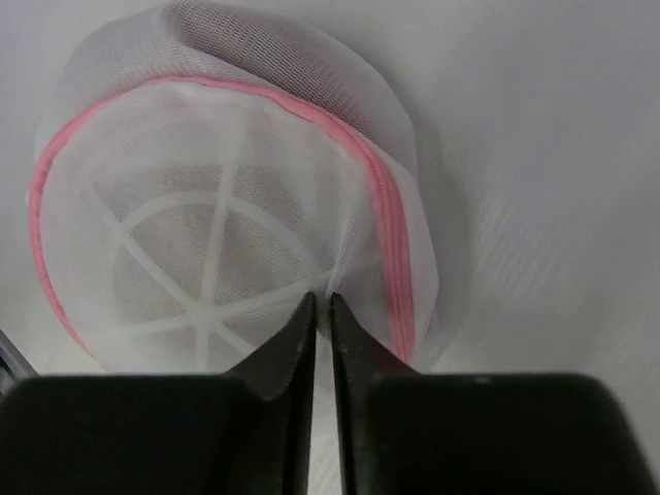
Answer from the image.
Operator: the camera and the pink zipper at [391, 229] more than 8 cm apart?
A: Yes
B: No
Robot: A
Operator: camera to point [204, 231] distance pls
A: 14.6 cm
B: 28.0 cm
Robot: A
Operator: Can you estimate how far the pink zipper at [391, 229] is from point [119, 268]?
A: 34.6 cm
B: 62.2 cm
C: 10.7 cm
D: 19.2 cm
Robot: C
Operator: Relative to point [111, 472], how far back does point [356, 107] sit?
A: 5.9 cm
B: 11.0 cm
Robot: B
